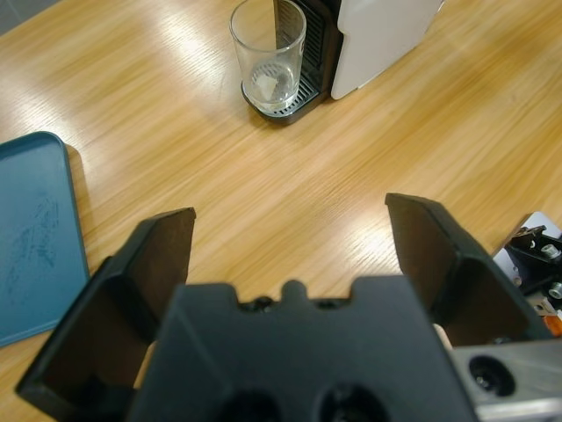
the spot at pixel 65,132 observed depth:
328 mm
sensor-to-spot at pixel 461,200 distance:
322 mm
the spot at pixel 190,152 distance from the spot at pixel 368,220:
236 mm
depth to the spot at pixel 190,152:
327 mm
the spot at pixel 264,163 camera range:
327 mm
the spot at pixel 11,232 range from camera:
293 mm
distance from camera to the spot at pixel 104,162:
320 mm
